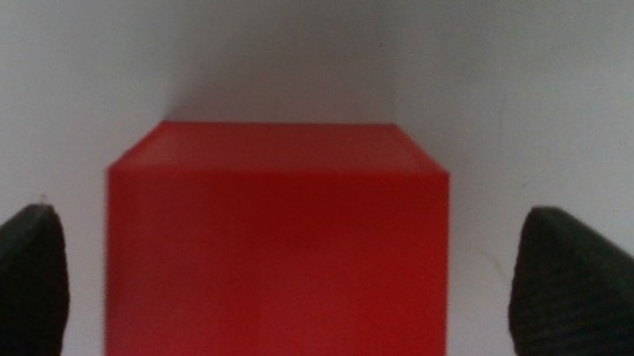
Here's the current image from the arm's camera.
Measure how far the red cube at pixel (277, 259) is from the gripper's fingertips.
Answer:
0.5 inches
